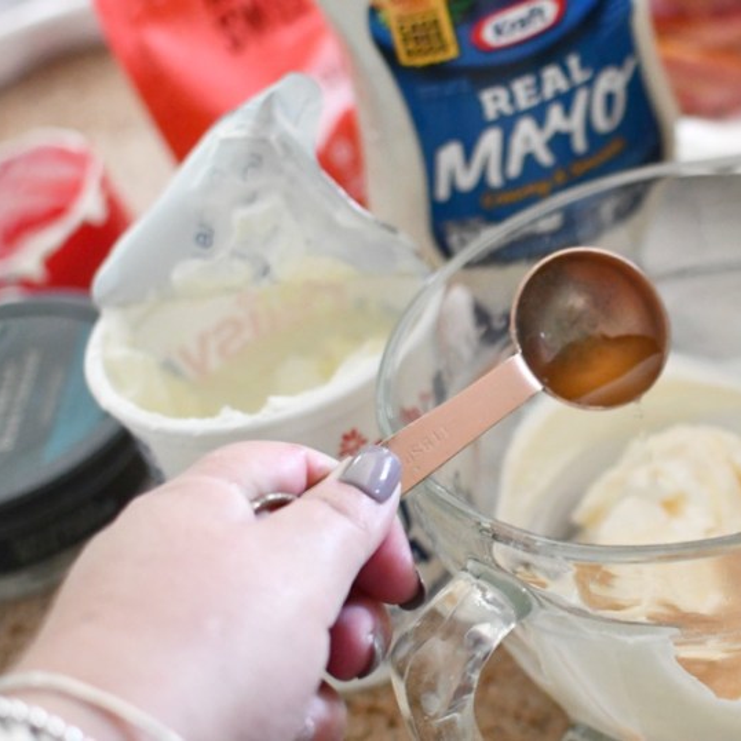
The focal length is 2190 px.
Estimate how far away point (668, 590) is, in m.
0.565
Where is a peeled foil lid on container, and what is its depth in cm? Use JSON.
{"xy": [251, 215], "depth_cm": 69.3}
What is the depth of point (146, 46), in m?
0.791
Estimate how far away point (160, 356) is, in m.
0.698
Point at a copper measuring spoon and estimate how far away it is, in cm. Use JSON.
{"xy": [555, 354], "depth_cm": 63.6}
